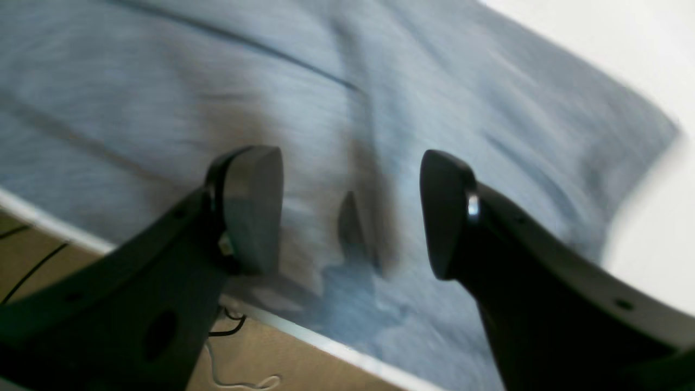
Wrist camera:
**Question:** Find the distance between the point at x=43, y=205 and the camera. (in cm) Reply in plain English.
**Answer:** 17.9 centimeters or so.

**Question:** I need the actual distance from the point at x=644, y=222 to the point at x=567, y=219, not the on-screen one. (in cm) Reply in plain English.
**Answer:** Somewhere around 6.8 centimeters.

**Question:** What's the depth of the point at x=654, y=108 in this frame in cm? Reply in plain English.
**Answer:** Its depth is about 22.2 centimeters.

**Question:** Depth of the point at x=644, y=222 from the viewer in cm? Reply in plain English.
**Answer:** The point at x=644, y=222 sits about 22.9 centimeters away.

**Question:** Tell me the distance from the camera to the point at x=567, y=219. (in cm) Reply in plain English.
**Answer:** 22.1 centimeters.

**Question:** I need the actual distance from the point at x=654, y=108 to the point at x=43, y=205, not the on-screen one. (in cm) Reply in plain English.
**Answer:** Somewhere around 42.6 centimeters.

